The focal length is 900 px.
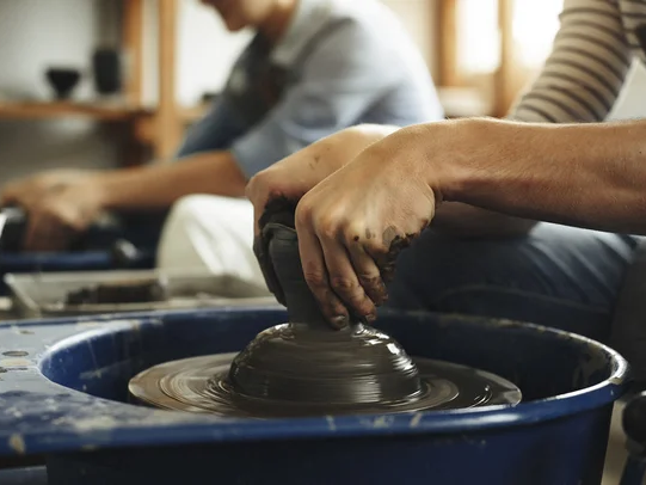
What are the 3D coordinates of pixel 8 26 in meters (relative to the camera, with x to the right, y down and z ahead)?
(-1.25, -0.86, 3.59)

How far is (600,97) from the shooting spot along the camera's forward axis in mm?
1169

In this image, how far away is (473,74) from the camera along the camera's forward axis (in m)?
3.93

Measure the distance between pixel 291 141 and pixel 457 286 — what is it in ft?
3.28

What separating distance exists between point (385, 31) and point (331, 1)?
0.15 m

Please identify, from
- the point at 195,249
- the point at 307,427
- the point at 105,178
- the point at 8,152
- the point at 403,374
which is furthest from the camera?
the point at 8,152

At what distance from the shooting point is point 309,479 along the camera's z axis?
1.82 ft

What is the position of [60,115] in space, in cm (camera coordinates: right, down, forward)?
(-98, -47, 337)

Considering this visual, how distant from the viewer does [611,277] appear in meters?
1.05

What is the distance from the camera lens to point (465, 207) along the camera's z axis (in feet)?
3.29

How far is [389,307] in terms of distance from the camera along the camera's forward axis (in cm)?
110

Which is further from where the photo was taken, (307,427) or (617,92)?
(617,92)

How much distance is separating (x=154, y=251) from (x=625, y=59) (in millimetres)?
1461

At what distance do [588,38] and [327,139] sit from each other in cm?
44

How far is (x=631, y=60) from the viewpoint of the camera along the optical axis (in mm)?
1190

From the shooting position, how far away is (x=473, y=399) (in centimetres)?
79

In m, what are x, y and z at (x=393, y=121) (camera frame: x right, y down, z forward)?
(0.16, -0.28, 2.05)

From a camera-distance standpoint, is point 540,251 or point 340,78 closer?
point 540,251

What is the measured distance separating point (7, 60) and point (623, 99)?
9.12ft

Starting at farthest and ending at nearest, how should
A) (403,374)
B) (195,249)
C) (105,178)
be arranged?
(105,178), (195,249), (403,374)

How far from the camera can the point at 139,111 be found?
344 cm

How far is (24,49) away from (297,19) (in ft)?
6.31

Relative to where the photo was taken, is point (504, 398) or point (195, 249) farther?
point (195, 249)
